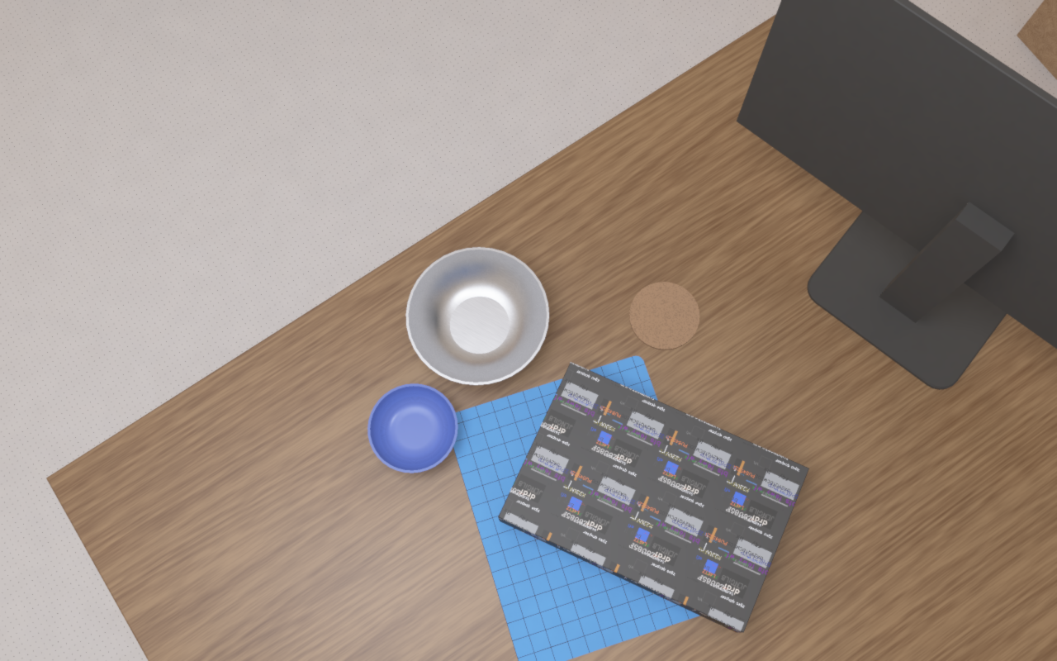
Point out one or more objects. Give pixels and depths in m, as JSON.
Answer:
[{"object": "bowl", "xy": [477, 316], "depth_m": 1.398}, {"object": "monitor", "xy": [917, 174], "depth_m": 1.161}]

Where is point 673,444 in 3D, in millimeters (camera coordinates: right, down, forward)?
(171, 135, 1298)

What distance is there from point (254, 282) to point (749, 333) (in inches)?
50.63

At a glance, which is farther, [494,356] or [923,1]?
[923,1]

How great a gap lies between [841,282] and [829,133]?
9.77 inches

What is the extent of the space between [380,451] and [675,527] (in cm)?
36.6

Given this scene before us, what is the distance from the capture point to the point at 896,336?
1376mm

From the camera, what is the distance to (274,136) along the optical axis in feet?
7.97

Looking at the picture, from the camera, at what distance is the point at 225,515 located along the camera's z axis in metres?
1.34

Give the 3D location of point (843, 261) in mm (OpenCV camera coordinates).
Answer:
(402, -88, 1403)

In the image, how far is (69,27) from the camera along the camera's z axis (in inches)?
98.73

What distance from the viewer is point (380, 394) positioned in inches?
54.20

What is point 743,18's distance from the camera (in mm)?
2487

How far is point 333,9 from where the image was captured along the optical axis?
2.51 metres

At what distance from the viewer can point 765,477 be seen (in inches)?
50.65

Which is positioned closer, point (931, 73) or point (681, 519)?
point (931, 73)

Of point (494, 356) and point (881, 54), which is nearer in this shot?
point (881, 54)

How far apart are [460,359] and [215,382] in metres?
0.31
